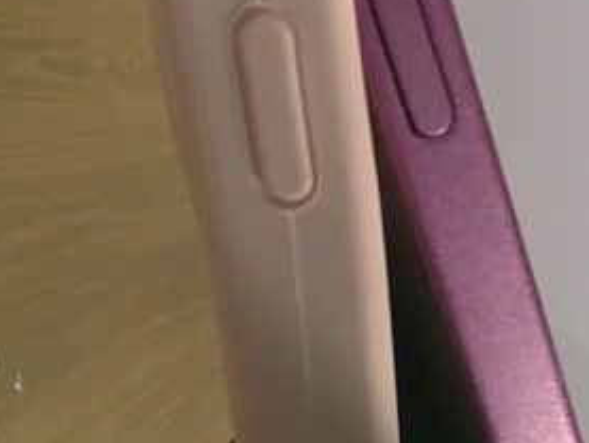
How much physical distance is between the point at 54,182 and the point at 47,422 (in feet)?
0.382

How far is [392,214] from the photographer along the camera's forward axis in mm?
61

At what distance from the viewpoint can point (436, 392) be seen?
0.064 m

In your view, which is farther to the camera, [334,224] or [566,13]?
[566,13]

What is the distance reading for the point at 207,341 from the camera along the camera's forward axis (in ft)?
1.873

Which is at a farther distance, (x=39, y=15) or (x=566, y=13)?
(x=566, y=13)

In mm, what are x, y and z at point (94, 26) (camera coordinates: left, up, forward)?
(108, 106, 452)

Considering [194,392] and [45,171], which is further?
[194,392]

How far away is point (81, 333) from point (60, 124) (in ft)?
0.352

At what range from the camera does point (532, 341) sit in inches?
2.47

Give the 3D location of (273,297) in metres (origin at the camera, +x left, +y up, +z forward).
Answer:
(0.001, -0.005, 0.055)

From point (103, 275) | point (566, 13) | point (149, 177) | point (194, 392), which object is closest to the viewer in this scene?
point (103, 275)

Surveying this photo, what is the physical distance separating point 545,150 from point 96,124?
0.377 m

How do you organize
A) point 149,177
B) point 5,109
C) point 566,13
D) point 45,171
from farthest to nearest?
point 566,13, point 149,177, point 45,171, point 5,109

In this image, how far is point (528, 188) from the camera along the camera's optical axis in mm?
676

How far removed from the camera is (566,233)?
0.672m

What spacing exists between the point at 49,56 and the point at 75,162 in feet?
0.183

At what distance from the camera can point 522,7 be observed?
657 millimetres

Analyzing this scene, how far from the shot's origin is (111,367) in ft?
1.514

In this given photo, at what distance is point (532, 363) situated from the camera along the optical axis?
0.063m

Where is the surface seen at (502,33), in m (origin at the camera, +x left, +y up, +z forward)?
(-0.169, 0.153, 0.665)

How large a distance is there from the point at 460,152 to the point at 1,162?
35.3 cm
